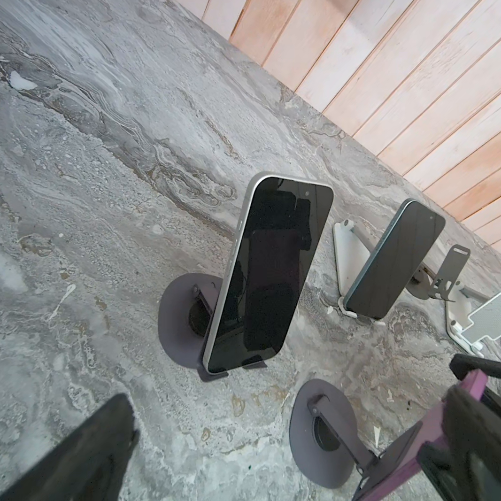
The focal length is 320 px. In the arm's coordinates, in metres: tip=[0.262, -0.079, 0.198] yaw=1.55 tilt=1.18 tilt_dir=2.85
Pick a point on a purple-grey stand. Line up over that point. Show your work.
Purple-grey stand: at (188, 300)
Spot straight below the gripper: (136, 451)
Gap right in the image ≈ 0.017 m
Gap up in the image ≈ 0.109 m
Image right, in the arm's axes = (cos(yaw), sin(yaw)) = (cos(1.55), sin(1.55)) = (0.021, 1.000)
Image up, in the arm's axes = (-sin(yaw), cos(yaw)) = (-1.000, 0.021)
Move = gap right × image right + gap up × image up = 0.017 × (0.021, 1.000) + 0.109 × (-1.000, 0.021) = (-0.109, 0.019) m
Target = tip + move = (0.262, -0.079) + (-0.109, 0.019) = (0.153, -0.060) m
Distance to move = √((-0.109)² + 0.019²) = 0.111 m
Lined up before moving (within 0.02 m)? 0.111 ≥ 0.02, so no
